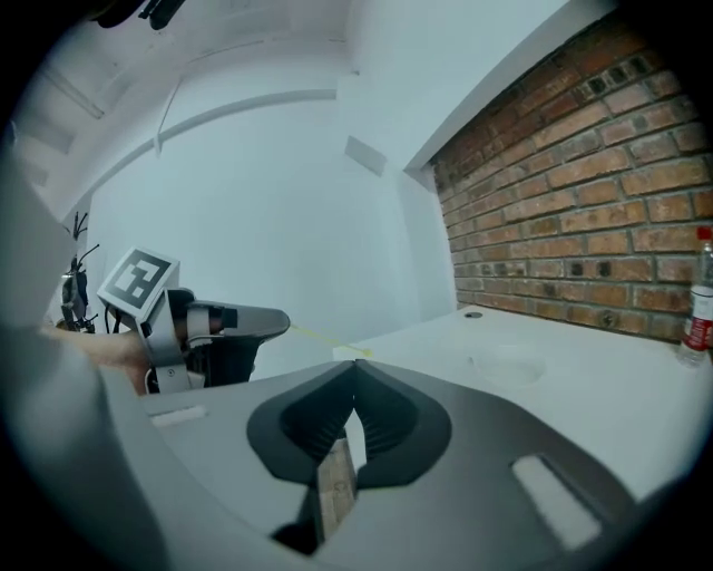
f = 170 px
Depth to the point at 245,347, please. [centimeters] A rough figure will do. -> approx. 15 cm
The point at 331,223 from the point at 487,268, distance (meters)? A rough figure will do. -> approx. 0.70 m
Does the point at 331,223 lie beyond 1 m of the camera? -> no
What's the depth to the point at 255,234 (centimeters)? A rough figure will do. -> approx. 71 cm
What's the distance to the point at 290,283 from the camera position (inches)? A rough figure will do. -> approx. 29 in
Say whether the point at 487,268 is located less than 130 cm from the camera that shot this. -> yes
